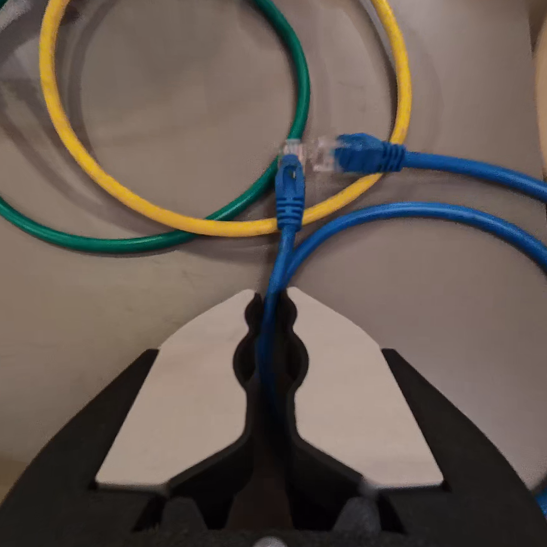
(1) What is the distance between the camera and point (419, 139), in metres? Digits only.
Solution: 0.173
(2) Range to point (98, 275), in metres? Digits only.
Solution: 0.152
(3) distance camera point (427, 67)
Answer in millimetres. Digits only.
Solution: 186
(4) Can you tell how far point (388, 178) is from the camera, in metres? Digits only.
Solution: 0.166
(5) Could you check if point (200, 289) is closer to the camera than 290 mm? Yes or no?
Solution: yes
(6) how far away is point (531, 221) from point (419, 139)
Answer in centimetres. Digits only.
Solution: 6.3
